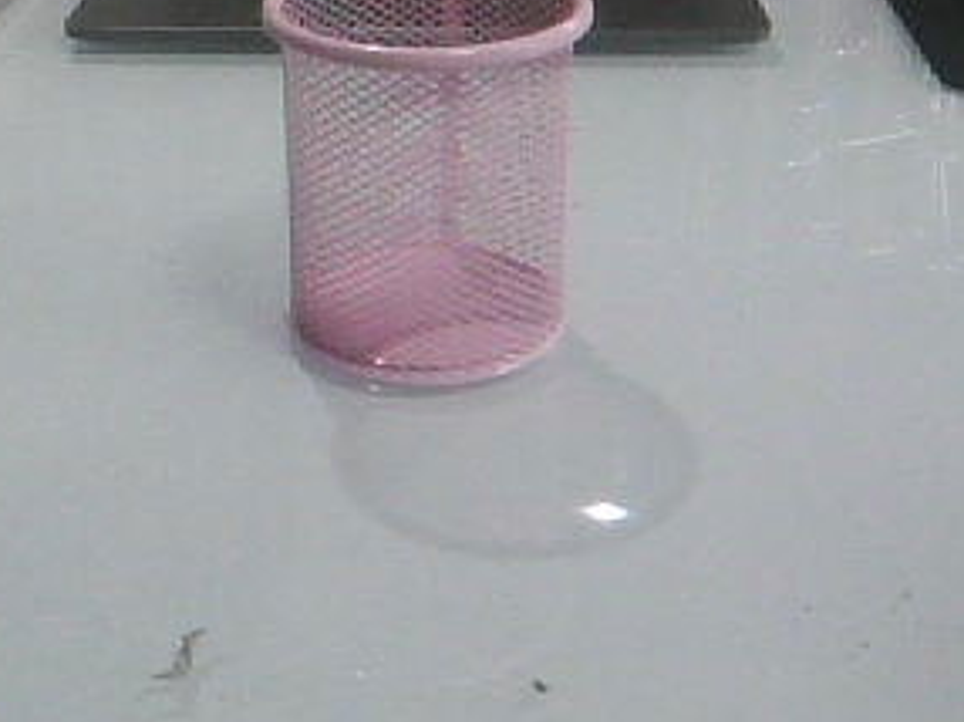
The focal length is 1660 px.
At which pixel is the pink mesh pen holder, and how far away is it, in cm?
(429, 96), 41.9 cm
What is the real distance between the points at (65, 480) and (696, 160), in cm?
28.1
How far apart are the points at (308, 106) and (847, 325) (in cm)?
17.5
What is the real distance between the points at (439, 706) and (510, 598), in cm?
3.9
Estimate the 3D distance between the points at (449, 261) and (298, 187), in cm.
4.7
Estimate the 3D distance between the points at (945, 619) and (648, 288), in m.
0.17
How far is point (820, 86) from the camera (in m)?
0.68
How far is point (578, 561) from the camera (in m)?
0.39
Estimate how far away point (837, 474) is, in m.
0.42
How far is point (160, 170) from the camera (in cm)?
60.6
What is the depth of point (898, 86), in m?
0.68
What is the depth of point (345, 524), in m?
0.40
